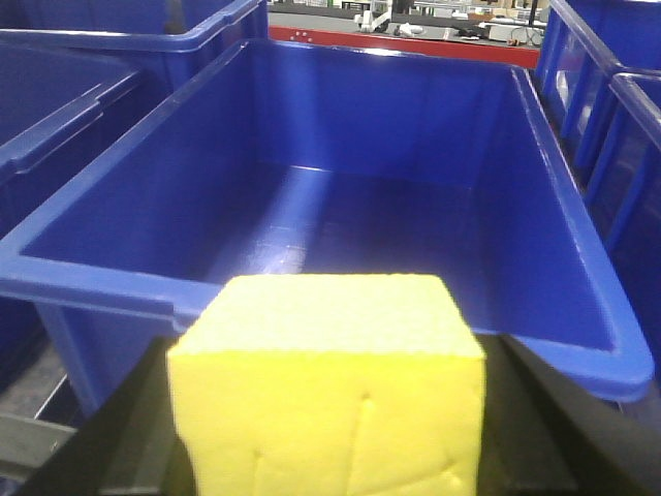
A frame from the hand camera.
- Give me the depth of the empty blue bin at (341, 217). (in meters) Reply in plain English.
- The empty blue bin at (341, 217) has a depth from the camera of 0.635 meters.
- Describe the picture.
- A dark gripper holds a yellow block in front of an empty blue bin, with more blue bins on either side.
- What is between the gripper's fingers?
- a yellow block
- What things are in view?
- blue bins, a yellow block, a dark gripper
